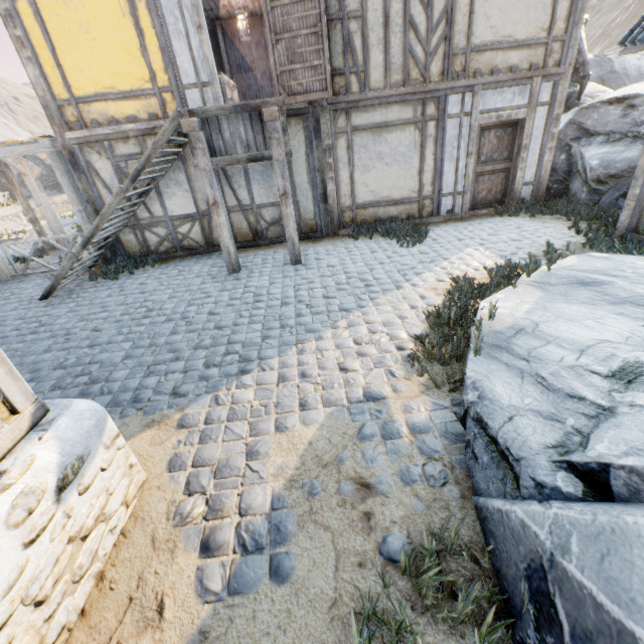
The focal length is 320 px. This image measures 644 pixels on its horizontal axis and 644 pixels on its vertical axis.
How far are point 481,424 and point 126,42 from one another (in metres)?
9.17

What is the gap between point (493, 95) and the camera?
7.48 m

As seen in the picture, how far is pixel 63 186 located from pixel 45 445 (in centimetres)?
833

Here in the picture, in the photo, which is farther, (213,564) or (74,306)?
(74,306)

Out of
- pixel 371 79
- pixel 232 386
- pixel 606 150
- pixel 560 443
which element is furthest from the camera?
pixel 606 150

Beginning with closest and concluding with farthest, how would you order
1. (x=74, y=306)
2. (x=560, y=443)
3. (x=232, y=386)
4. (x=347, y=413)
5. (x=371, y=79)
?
(x=560, y=443), (x=347, y=413), (x=232, y=386), (x=74, y=306), (x=371, y=79)

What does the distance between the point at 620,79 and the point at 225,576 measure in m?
38.6

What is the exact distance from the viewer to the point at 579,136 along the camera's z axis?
337 inches

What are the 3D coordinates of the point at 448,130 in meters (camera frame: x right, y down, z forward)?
(3.05, -4.62, 7.77)

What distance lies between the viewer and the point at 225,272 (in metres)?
7.25

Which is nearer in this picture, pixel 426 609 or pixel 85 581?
pixel 426 609

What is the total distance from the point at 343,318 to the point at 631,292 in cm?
346

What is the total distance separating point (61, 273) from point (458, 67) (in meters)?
9.69

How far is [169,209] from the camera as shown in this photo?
8.08m

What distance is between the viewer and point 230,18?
10.3 meters

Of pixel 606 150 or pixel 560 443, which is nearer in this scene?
pixel 560 443

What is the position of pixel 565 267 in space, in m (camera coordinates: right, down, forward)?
(3.62, -0.82, 4.80)

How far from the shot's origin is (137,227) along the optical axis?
822cm

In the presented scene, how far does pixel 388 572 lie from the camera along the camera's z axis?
2.05 m

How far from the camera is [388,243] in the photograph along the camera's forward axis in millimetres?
7707

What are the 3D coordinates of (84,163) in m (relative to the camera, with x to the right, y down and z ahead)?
(-5.47, -3.64, 7.40)

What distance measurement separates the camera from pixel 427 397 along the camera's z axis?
10.8 feet

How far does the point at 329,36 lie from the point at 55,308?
7.95 metres
